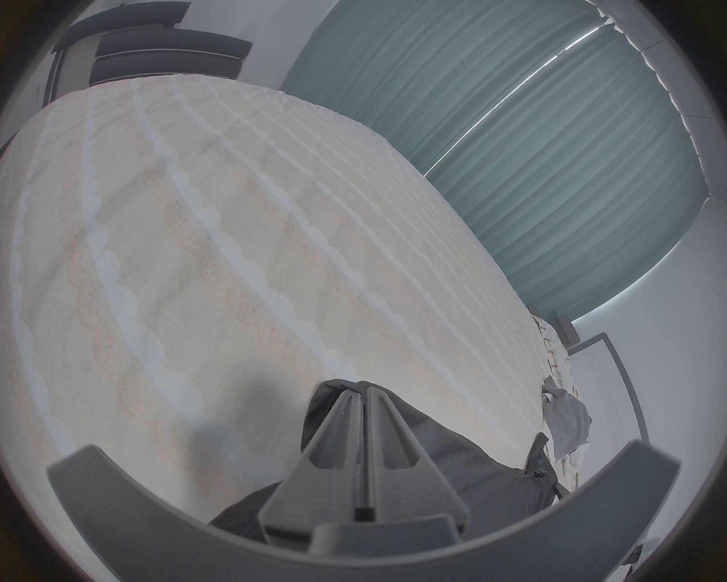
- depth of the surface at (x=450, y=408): 17 centimetres.
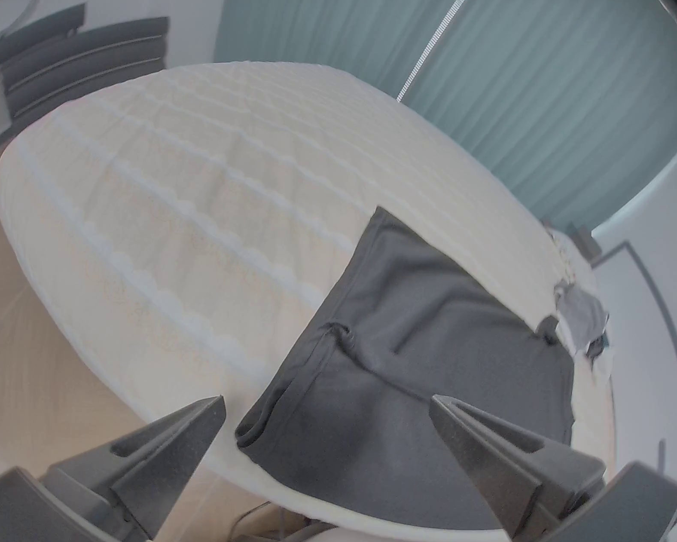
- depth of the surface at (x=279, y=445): 12 centimetres.
